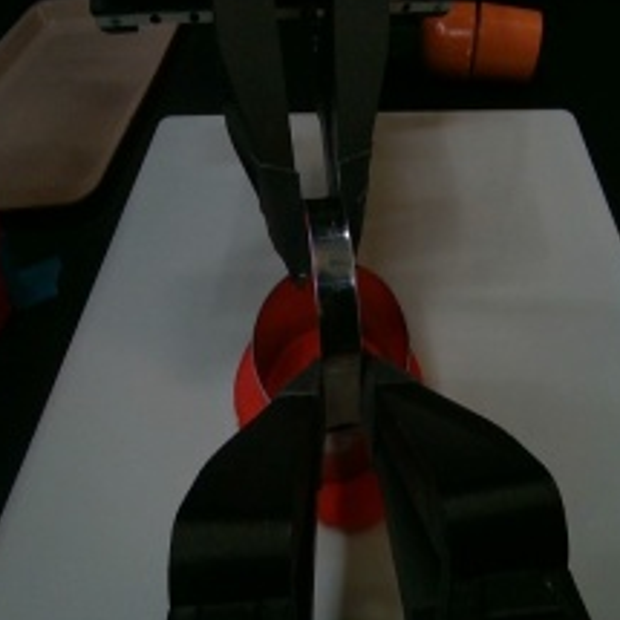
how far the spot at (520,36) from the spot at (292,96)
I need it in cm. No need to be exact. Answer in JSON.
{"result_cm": 14}
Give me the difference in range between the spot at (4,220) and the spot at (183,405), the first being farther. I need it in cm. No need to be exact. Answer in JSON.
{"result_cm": 7}
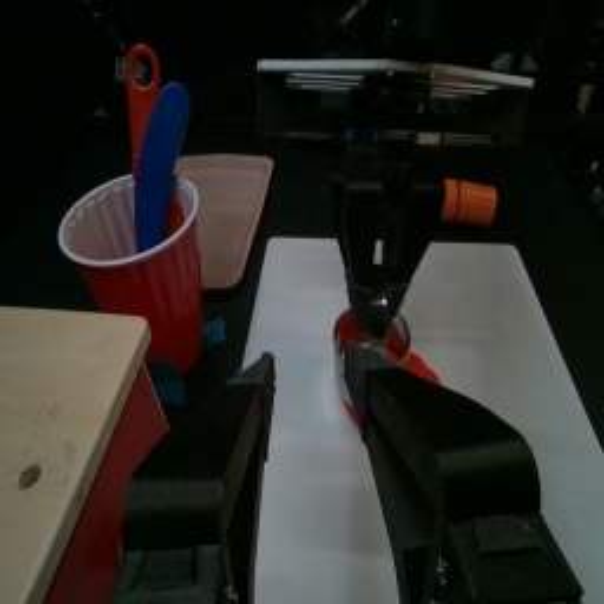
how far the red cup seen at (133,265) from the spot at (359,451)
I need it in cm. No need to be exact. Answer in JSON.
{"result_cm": 18}
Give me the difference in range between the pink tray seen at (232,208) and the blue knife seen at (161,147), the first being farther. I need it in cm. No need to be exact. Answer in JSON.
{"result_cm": 17}
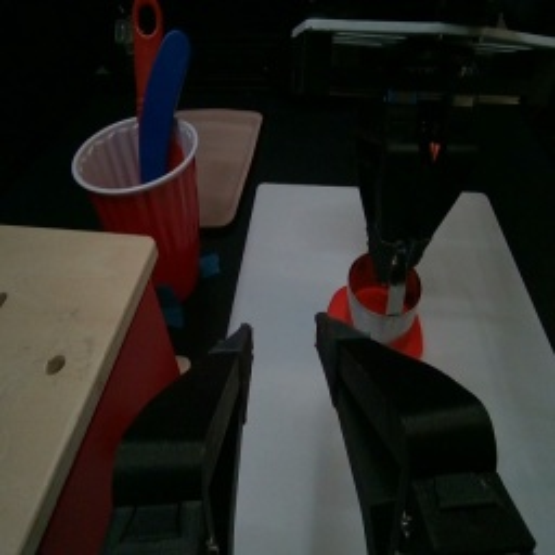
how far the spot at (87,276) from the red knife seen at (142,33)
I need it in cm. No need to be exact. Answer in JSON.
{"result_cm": 17}
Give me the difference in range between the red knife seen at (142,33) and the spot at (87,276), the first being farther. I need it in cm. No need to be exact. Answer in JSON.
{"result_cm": 8}
